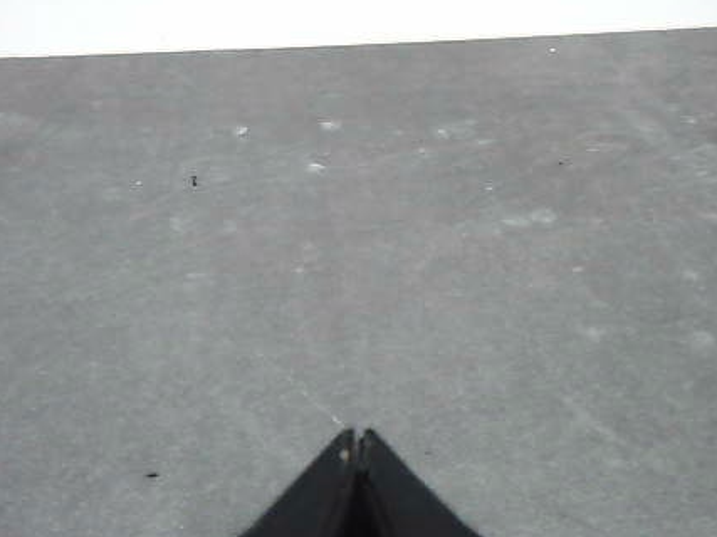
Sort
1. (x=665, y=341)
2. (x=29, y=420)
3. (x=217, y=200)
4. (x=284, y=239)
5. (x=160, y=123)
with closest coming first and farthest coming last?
(x=29, y=420) → (x=665, y=341) → (x=284, y=239) → (x=217, y=200) → (x=160, y=123)

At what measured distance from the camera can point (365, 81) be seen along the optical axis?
62.0 cm

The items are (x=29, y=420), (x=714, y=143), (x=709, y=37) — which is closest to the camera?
(x=29, y=420)

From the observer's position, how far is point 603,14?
714mm

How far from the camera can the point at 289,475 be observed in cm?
26.8

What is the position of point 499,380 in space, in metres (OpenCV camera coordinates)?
(0.058, 0.046, 0.311)

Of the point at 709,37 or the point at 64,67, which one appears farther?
the point at 709,37

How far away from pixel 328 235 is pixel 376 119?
16.9 cm

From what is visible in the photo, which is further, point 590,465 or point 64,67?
point 64,67

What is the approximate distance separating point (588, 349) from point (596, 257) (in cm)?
7.9

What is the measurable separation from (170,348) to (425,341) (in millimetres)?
111

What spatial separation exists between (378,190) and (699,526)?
265mm

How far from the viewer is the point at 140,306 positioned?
356 millimetres

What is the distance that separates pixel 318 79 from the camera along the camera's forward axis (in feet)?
2.048

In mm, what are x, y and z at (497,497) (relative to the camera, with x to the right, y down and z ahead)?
(48, 79, 259)

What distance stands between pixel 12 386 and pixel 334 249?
167 mm

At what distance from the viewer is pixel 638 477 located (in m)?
0.268

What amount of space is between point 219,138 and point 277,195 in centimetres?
9.7

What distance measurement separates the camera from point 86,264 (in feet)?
1.272

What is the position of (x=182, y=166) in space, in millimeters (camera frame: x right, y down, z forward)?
(-111, -64, 483)

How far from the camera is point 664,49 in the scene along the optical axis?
68.4 centimetres

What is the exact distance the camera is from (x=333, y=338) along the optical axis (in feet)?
1.100

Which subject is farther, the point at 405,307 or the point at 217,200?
the point at 217,200
